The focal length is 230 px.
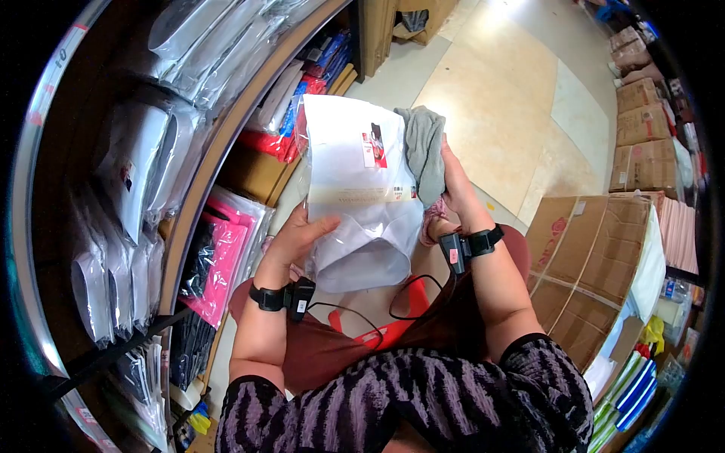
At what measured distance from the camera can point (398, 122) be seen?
1.188ft

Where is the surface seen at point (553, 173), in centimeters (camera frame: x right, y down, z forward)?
(97.4, -29.5, 83.6)

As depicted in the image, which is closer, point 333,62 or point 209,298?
point 209,298

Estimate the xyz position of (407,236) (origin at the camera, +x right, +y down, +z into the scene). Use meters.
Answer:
(0.079, 0.006, 0.382)

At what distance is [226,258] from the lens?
0.498 m

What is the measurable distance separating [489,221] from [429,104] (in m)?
0.712

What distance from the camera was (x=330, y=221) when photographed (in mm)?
316

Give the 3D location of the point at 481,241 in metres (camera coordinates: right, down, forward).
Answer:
(0.186, 0.013, 0.321)

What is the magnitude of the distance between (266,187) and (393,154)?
1.714 ft

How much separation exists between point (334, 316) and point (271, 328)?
0.547 meters

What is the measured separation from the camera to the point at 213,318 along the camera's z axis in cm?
50.1

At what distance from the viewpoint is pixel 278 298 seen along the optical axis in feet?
1.078

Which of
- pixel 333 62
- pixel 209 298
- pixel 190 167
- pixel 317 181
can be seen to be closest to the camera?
pixel 317 181

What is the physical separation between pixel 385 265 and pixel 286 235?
0.202 meters

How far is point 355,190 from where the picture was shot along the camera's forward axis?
304 mm

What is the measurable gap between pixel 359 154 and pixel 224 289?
1.548ft

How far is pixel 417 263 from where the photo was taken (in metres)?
0.806

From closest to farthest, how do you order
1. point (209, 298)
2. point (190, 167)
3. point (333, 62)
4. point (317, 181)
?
point (317, 181) < point (190, 167) < point (209, 298) < point (333, 62)

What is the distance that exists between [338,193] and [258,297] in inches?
7.68

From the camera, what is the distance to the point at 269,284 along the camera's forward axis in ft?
1.039

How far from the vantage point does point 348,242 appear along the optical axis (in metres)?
0.333

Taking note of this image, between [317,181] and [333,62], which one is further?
[333,62]
